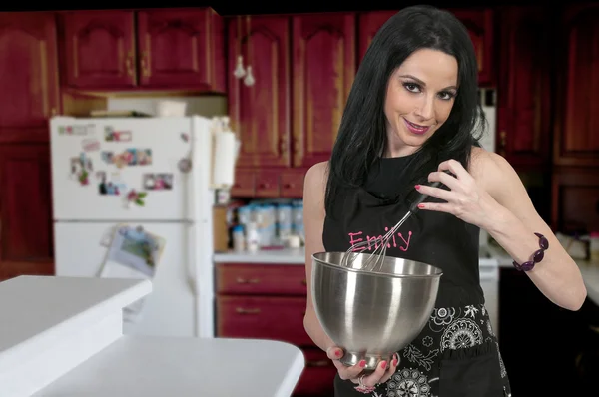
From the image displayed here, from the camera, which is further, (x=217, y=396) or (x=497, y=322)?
(x=497, y=322)

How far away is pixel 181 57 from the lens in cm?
292

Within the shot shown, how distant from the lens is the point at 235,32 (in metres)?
2.98

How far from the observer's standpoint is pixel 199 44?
2902 mm

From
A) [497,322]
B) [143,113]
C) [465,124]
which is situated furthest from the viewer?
[143,113]

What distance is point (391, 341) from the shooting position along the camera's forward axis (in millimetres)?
794

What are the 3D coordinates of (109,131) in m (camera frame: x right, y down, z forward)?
(-0.90, -0.32, 2.72)

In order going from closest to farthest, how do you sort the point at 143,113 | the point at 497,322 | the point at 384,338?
the point at 384,338 → the point at 497,322 → the point at 143,113

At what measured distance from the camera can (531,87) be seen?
113 inches

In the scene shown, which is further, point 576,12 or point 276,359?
point 576,12

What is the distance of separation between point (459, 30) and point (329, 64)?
2055mm

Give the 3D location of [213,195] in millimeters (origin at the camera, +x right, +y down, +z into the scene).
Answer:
(-437, -18, 2898)

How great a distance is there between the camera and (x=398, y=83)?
0.95 m

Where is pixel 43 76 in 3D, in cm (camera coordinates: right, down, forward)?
(-134, -64, 299)

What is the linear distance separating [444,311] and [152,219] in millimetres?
1988

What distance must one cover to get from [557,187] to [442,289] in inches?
84.6

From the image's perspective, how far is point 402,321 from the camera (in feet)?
2.55

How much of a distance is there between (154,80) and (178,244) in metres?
0.88

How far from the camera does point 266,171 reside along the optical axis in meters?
3.03

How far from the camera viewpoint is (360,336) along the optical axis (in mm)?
796

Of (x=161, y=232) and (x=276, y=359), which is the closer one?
(x=276, y=359)

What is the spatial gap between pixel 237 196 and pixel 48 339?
2.23 meters

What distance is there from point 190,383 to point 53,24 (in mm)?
2573
